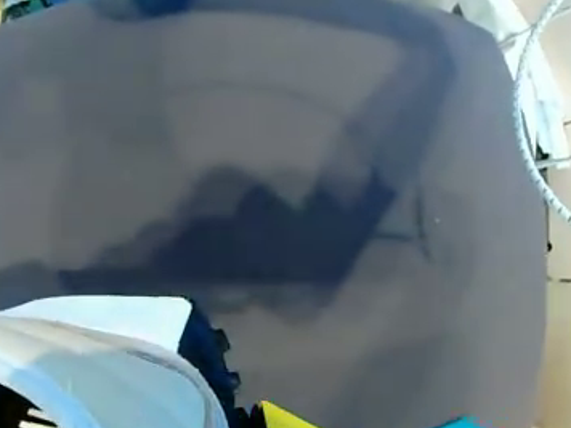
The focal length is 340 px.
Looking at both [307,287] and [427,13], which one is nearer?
[307,287]

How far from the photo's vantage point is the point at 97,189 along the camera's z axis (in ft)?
1.019

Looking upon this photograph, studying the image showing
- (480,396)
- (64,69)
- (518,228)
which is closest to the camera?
(64,69)

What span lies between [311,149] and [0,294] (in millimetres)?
384

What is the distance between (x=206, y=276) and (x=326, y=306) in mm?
132

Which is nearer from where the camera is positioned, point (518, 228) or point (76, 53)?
point (76, 53)

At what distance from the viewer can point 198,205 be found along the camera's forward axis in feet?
1.096

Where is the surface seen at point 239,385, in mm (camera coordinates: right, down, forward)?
(-45, 178, 319)

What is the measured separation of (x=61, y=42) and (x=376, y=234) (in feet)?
1.471

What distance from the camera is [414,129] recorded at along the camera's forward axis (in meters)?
0.414

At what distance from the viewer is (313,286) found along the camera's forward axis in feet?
1.157

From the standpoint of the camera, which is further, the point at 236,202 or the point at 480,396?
the point at 480,396

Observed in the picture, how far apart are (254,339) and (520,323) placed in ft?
1.429

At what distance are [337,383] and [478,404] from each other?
0.265 metres

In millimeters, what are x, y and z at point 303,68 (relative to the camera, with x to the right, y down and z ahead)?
(27, -177, 385)

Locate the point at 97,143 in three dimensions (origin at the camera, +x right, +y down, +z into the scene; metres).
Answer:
(-0.194, -0.083, 0.316)

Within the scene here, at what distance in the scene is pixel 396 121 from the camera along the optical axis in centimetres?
40.8

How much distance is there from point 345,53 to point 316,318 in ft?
1.075

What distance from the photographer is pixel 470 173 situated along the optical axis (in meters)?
0.432

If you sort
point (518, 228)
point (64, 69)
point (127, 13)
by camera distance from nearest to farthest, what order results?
1. point (64, 69)
2. point (127, 13)
3. point (518, 228)

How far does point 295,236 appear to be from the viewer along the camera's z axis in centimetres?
35.5

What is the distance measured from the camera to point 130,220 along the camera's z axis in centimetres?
31.6

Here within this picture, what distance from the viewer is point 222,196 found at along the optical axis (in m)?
0.341
